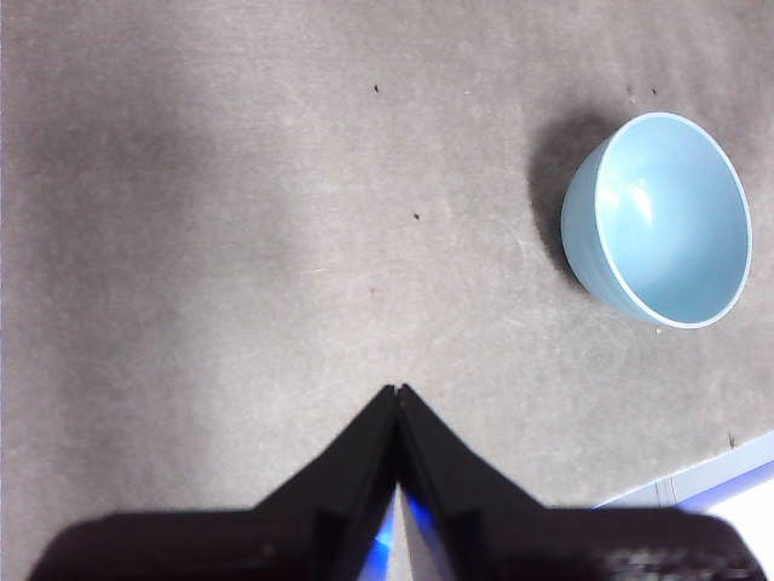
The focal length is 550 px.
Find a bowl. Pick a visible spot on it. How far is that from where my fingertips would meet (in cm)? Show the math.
Where the fingertips would meet: at (400, 423), depth ≈ 12.3 cm
Bowl: at (659, 218), depth ≈ 36.1 cm
Ahead = object depth - fingertip depth = 36.1 - 12.3 = 23.8 cm
Right of the fingertips ≈ 17.1 cm
Down from the fingertips ≈ -7.7 cm
Straight-line distance = √(ahead² + right² + down²) = √(23.8² + 17.1² + (-7.7)²) = 30.3 cm
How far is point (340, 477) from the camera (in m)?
0.087
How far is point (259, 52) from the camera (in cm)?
27.8
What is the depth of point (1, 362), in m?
0.219
